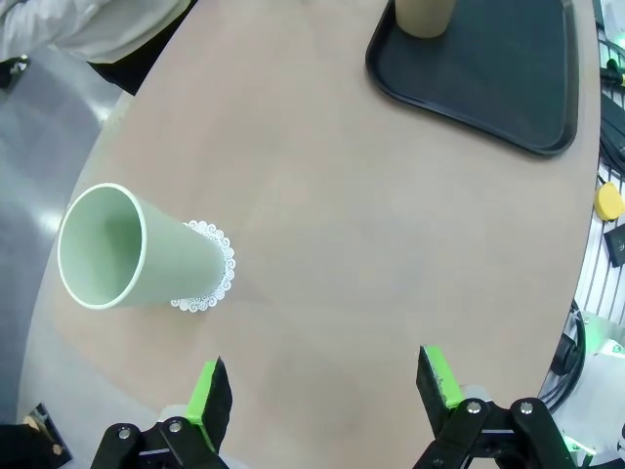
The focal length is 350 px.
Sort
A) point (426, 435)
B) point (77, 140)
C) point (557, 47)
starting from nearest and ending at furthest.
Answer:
point (426, 435)
point (557, 47)
point (77, 140)

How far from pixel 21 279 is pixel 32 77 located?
1.478 m

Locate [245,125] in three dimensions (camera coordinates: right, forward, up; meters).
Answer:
(-0.077, 0.384, 0.127)

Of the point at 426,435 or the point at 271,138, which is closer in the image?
the point at 426,435

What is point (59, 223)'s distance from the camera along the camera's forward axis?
4.877 feet

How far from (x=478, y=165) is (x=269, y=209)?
0.225 metres

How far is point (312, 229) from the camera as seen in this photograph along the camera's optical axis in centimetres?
35.4

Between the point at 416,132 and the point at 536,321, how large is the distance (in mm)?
237

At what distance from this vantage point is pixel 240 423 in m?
0.331

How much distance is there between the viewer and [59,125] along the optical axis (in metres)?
1.621

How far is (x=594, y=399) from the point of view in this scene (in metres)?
0.324

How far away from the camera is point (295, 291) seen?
34.6 cm

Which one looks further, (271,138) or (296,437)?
(271,138)

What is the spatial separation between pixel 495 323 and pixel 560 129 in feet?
0.783

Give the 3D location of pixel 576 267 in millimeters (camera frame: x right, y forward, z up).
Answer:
(284, 306, -32)

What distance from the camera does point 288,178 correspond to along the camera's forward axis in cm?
36.6

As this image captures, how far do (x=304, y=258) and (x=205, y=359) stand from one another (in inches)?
5.90

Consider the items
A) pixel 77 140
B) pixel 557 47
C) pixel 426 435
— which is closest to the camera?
pixel 426 435

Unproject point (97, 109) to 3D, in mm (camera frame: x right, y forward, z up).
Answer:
(-1167, 1579, 689)

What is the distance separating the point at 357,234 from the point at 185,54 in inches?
13.38

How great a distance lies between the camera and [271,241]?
1.174 feet

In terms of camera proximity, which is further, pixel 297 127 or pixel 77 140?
pixel 77 140

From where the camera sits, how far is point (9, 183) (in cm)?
163.8
